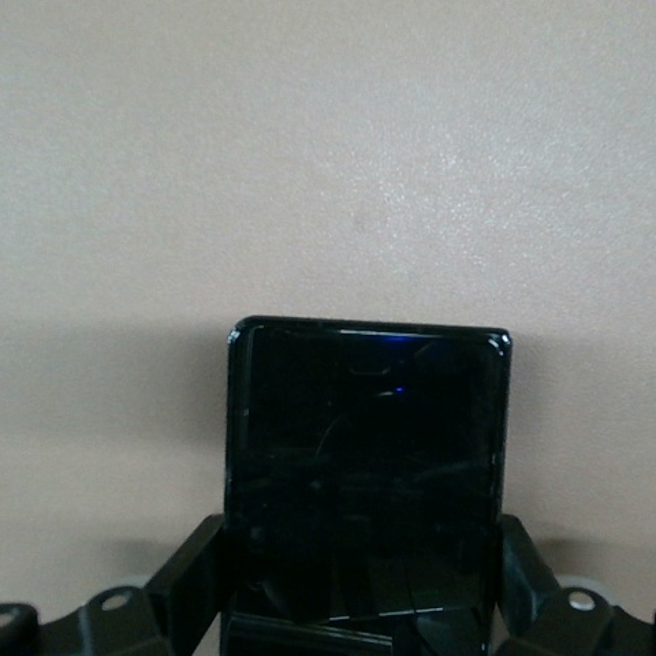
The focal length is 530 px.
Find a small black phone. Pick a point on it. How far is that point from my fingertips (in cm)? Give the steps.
Where the fingertips would meet: pixel (361, 534), depth ≈ 16.4 cm
Small black phone: pixel (368, 427), depth ≈ 12.9 cm
Ahead = object depth - fingertip depth = 12.9 - 16.4 = -3.5 cm
Right of the fingertips ≈ 0.4 cm
Down from the fingertips ≈ -4.0 cm
Straight-line distance = √(ahead² + right² + down²) = √((-3.5)² + 0.4² + (-4.0)²) = 5.3 cm
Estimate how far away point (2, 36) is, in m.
0.135
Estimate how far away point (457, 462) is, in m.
0.129
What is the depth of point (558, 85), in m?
0.134
